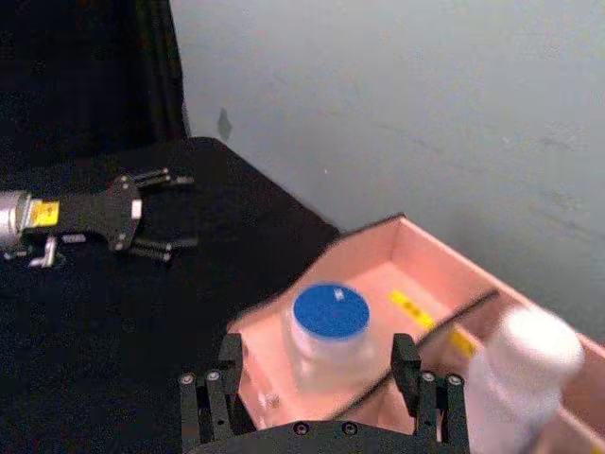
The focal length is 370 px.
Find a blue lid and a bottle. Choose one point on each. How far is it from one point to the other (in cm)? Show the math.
Blue lid: at (331, 311), depth ~ 24.9 cm
Bottle: at (517, 375), depth ~ 17.7 cm
Gap in the image plane ~ 8.5 cm
Depth gap = 24.9 - 17.7 = 7.2 cm
Straight-line distance = sqrt(gap in the image plane**2 + depth gap**2) = sqrt(8.5**2 + 7.2**2) = 11.1 cm
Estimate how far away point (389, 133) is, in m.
0.434
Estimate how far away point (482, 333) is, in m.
0.307
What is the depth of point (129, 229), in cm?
34.2
